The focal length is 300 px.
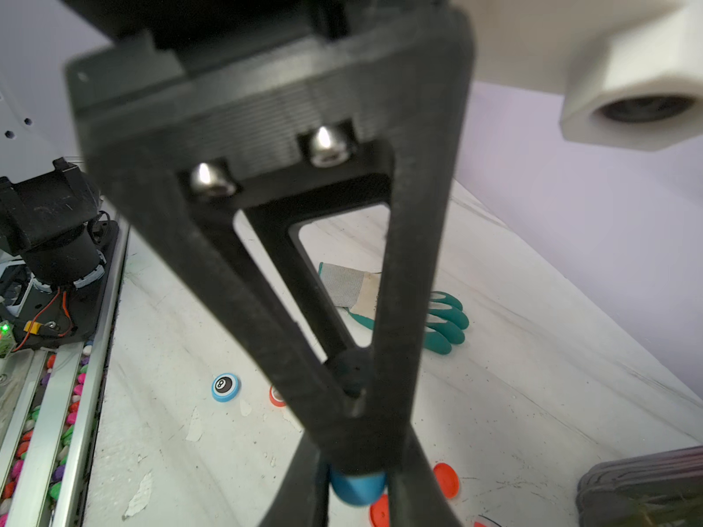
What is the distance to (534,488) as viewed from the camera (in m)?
0.30

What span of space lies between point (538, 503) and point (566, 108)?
14.09 inches

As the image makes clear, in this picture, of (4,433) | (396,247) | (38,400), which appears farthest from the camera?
(38,400)

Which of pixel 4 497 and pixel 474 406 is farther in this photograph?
pixel 474 406

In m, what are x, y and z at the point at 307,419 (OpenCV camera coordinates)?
(-0.009, 0.030, 0.062)

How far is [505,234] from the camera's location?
624mm

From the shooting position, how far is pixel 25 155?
27.3 cm

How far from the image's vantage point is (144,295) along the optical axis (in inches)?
15.08

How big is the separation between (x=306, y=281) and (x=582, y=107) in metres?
0.09

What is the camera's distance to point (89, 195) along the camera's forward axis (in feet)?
1.07

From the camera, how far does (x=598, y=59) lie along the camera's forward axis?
67 mm

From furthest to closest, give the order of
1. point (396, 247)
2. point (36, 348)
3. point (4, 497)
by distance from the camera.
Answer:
point (36, 348), point (4, 497), point (396, 247)

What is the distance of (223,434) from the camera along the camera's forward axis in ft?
0.95

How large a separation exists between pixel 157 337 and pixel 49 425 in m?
0.11

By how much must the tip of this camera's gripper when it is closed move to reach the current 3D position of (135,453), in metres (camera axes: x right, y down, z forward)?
(-0.195, 0.109, 0.174)

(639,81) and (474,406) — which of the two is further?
(474,406)

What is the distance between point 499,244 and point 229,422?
54.7 centimetres

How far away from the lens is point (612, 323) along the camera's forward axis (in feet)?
1.59

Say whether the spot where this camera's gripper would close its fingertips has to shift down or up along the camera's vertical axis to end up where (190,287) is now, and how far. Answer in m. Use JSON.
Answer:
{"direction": "up", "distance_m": 0.045}

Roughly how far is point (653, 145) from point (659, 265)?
537 millimetres

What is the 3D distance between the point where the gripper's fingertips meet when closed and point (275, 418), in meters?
0.25

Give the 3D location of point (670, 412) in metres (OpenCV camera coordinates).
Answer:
(0.420, 0.183, 0.387)

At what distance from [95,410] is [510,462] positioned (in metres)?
0.42

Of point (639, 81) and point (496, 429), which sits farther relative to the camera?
point (496, 429)

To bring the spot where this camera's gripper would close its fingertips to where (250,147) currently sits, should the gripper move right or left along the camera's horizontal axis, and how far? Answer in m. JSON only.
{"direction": "left", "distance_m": 0.018}

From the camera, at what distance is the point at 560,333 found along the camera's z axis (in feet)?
1.49

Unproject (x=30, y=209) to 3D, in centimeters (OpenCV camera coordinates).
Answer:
(-30.5, -4.8, 28.3)
